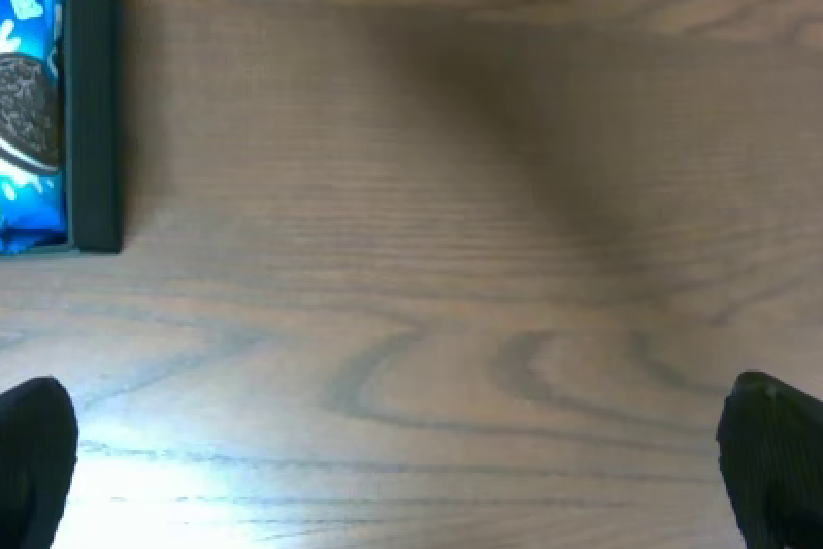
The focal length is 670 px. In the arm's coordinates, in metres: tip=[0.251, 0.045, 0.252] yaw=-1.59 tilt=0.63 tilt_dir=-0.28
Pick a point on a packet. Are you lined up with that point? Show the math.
Packet: at (1, 174)
Going straight down, the gripper lands at: (299, 335)
Offset right in the picture ≈ -0.115 m
Offset up in the picture ≈ 0.062 m
Picture right, in the arm's axes = (cos(yaw), sin(yaw)) = (cos(-1.59), sin(-1.59)) = (-0.019, -1.000)
Picture up, in the arm's axes = (-sin(yaw), cos(yaw)) = (1.000, -0.019)
Move = offset right × picture right + offset up × picture up = -0.115 × (-0.019, -1.000) + 0.062 × (1.000, -0.019) = (0.064, 0.114) m
Target = tip + move = (0.251, 0.045) + (0.064, 0.114) = (0.315, 0.159) m
Length of the move = √(0.064² + 0.114²) = 0.131 m
Lined up (within 0.02 m)? 0.131 ≥ 0.02, so no
